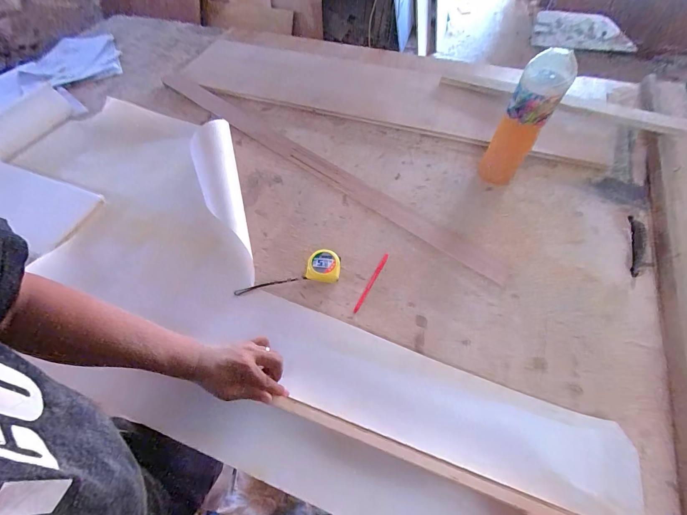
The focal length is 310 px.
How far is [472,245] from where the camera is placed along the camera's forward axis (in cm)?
67.6

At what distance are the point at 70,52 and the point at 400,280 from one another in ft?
5.075

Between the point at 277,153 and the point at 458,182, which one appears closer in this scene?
the point at 458,182

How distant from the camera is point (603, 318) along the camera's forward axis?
579 mm

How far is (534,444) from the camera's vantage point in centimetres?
47.9

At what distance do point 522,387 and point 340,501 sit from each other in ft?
1.116

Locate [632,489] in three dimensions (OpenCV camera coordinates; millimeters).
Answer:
(403, 323, 435)

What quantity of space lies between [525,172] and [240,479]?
1.328m

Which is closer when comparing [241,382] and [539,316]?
[241,382]

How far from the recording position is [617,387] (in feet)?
1.699

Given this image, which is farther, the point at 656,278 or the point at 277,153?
the point at 277,153

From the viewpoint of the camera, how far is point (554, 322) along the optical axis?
0.582 meters

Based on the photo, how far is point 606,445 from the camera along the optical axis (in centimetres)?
46.6

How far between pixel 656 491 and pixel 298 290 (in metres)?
0.625

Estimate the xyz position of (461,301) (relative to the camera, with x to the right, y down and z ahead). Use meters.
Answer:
(0.230, 0.086, 0.608)

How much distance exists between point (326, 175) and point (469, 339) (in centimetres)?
50.3

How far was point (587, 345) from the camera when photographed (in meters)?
0.559

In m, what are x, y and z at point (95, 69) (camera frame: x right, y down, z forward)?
(-0.913, -0.694, 1.145)

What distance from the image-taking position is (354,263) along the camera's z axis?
2.163 ft

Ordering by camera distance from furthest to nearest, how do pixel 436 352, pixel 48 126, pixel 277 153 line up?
pixel 48 126 → pixel 277 153 → pixel 436 352

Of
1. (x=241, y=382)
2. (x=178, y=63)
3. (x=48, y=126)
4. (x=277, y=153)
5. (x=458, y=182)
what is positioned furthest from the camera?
(x=178, y=63)

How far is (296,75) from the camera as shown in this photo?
106.3 centimetres

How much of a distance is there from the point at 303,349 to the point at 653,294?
0.669 meters
